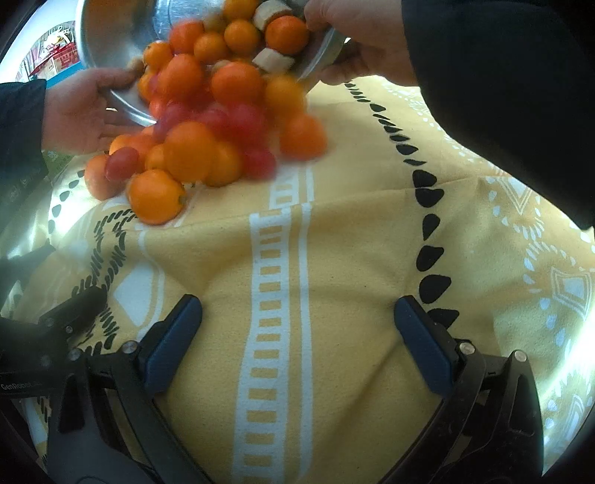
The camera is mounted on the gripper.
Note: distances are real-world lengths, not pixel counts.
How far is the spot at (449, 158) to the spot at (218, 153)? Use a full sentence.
The estimated distance from the spot at (218, 153) to the spot at (449, 158) is 6.5 inches.

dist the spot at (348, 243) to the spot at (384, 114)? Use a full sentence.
The distance separating the spot at (348, 243) and the spot at (384, 114) is roughly 6.4 inches.

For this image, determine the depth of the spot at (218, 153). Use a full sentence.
From the viewpoint of this photo, the spot at (218, 153) is 4.9 inches away.

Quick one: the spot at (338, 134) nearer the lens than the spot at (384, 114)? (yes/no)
yes

